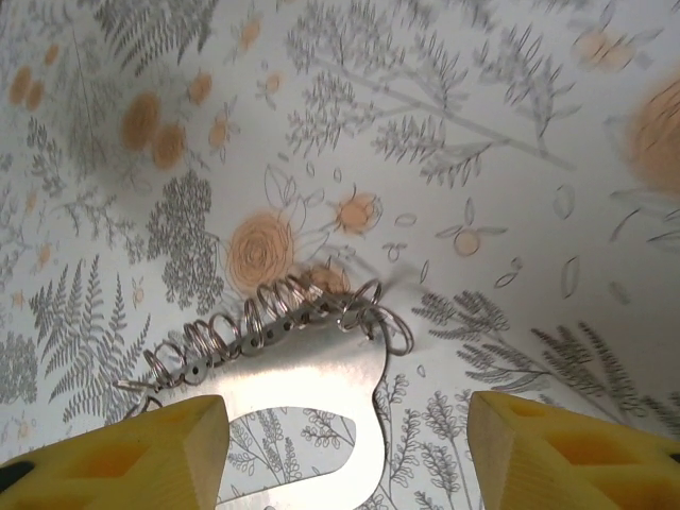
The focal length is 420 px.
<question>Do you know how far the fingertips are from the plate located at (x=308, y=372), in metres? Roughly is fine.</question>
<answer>0.08m.</answer>
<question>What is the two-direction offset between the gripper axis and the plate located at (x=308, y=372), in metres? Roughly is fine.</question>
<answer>Left by 0.02m; down by 0.05m.</answer>
